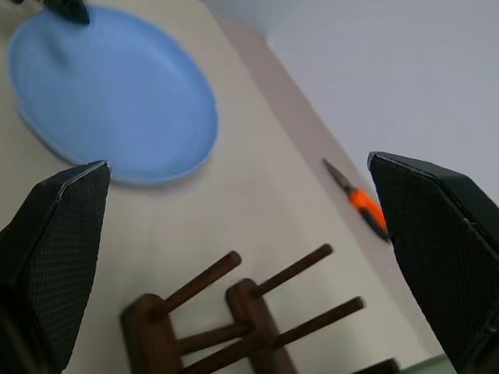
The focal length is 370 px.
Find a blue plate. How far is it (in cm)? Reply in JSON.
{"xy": [109, 89], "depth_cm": 34.8}
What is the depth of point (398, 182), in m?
0.087
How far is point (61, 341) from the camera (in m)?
0.070
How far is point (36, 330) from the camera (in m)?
0.062
